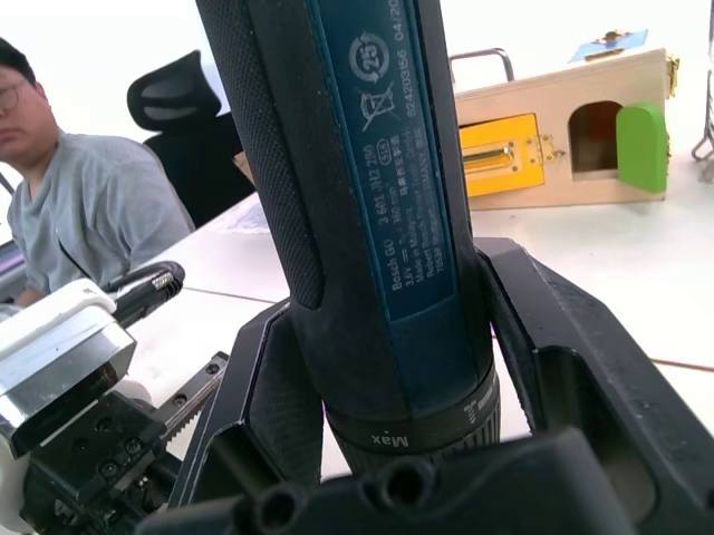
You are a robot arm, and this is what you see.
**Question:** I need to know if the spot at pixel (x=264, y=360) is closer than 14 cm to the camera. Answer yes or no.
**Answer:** Yes.

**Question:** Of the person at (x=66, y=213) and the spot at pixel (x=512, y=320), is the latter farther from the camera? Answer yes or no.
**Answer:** No.

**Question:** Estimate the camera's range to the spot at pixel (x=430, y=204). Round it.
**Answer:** It's 6 cm away.

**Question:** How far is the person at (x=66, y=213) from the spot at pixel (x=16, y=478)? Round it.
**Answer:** Straight line: 95 cm.

